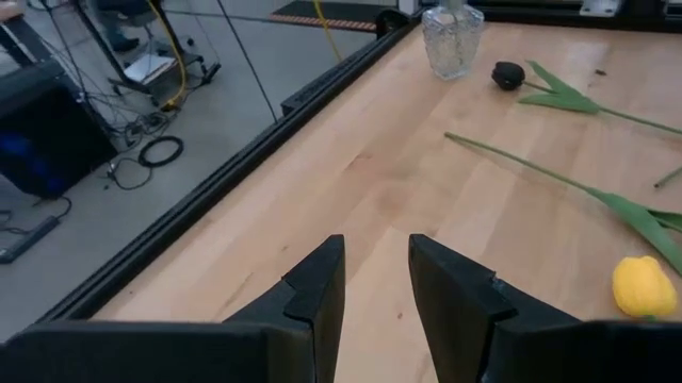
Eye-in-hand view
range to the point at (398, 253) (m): 0.3
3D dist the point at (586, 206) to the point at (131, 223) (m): 2.0
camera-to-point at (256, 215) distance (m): 0.4
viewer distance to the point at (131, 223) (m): 1.8
